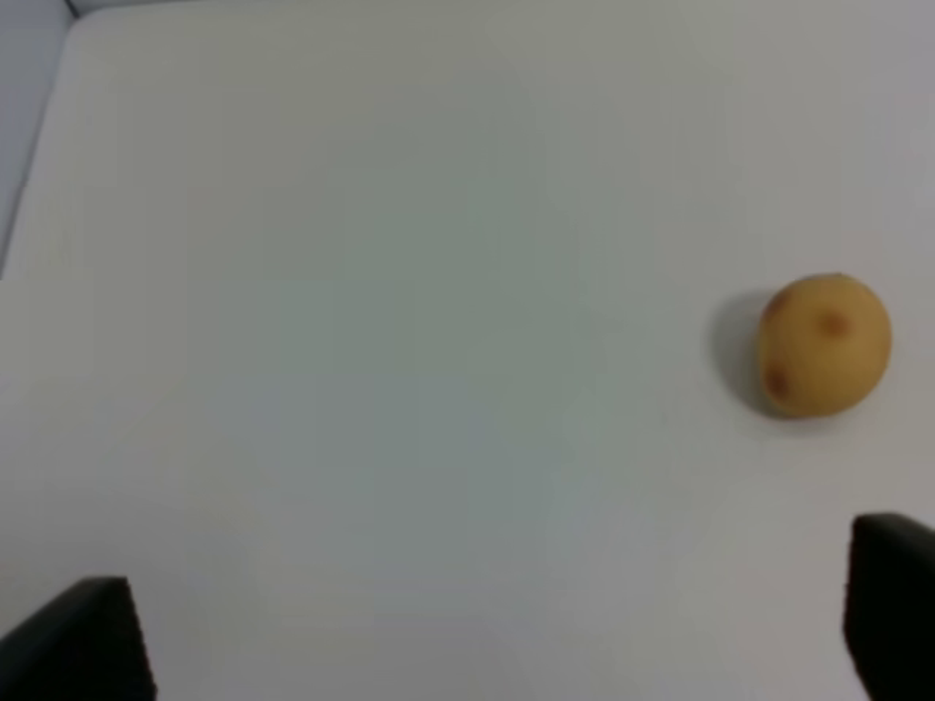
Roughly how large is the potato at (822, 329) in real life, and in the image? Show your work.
Actual size ≈ 6.8 cm
Edges: (819, 275), (827, 415)
Size in pixels = √((827 - 819)² + (415 - 275)²) = 140 px
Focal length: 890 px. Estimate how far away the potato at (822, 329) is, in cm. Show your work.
Distance from the camera = focal length × actual size / size in pixels = 890 × 6.8 / 140 = 43.2 cm
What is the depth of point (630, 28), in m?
0.59
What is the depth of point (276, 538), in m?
0.43
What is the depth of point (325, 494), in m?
0.44
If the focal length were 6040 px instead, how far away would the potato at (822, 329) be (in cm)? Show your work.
Distance from the camera = focal length × actual size / size in pixels = 6040 × 6.8 / 140 = 293.4 cm
